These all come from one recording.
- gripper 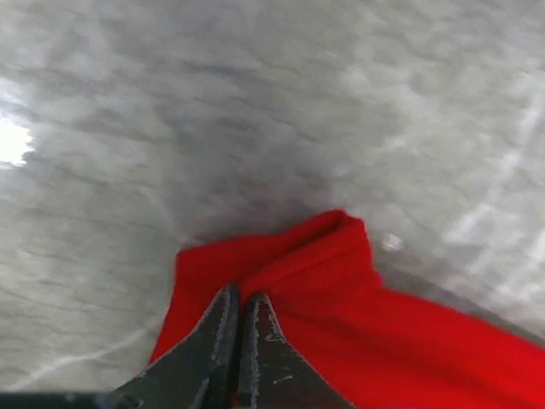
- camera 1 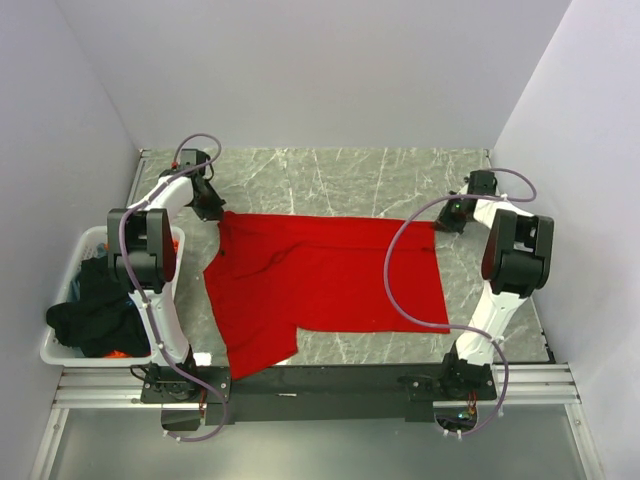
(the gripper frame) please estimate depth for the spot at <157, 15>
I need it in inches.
Around 5.5 inches.
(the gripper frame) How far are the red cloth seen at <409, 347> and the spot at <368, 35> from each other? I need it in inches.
Around 4.5 inches.
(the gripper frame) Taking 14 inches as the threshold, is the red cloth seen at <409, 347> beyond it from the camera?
Nope.
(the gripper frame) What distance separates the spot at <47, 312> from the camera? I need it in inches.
Around 6.6 inches.
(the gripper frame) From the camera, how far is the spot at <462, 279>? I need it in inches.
Around 8.1 inches.
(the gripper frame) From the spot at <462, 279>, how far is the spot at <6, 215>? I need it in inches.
Around 6.2 inches.
